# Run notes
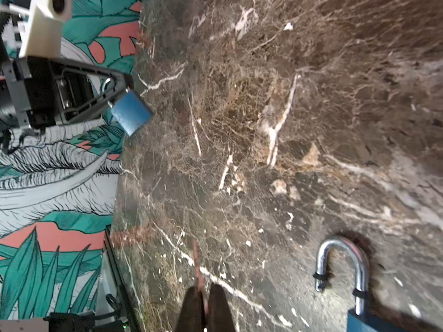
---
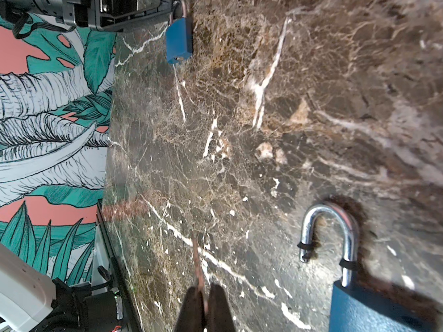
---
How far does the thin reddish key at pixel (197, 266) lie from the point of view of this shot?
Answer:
About 0.253 metres from the camera.
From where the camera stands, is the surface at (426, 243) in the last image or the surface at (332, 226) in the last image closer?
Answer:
Pretty sure it's the surface at (426, 243) in the last image.
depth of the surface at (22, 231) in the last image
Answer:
Looks like 0.591 metres.
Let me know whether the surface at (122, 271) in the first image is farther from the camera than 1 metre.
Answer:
no
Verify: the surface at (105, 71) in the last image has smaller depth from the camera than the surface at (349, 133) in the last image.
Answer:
no
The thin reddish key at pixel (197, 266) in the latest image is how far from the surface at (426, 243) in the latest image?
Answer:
They're about 0.193 metres apart.
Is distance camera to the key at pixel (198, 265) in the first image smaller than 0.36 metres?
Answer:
yes
